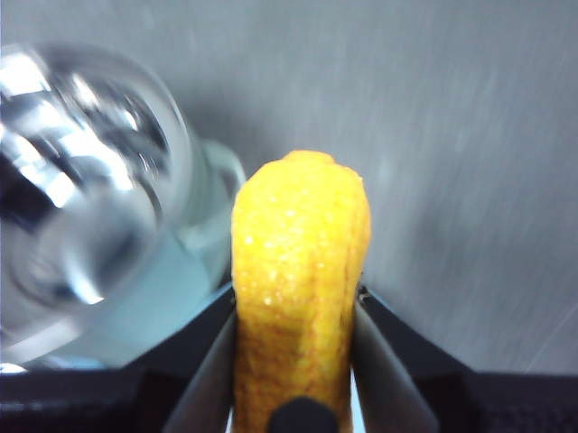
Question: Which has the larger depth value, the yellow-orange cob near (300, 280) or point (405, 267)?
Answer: Point (405, 267).

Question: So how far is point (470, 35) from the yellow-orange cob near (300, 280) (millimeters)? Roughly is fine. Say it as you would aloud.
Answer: Four hundred sixty-one millimetres.

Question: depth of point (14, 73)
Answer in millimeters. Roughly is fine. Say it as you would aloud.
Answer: Three hundred five millimetres.

